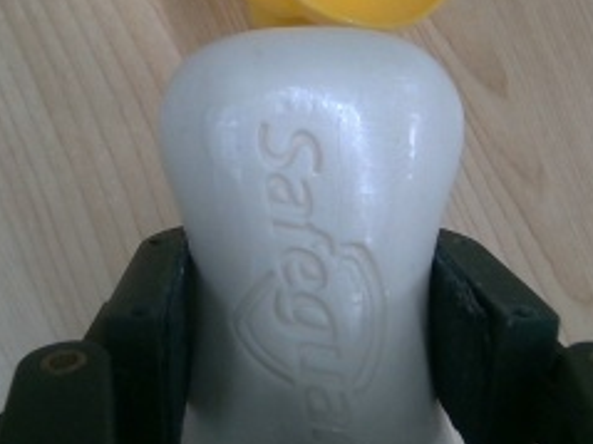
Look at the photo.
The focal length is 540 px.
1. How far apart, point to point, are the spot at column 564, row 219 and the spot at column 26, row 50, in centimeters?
roughly 19.7cm
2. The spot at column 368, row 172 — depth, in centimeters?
6.8cm from the camera.
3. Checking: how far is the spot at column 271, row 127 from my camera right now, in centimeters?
Looks like 6.7cm.
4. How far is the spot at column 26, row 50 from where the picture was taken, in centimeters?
I'd say 17.6cm.
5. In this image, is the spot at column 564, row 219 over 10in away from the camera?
no
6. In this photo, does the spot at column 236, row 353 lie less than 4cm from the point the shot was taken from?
no
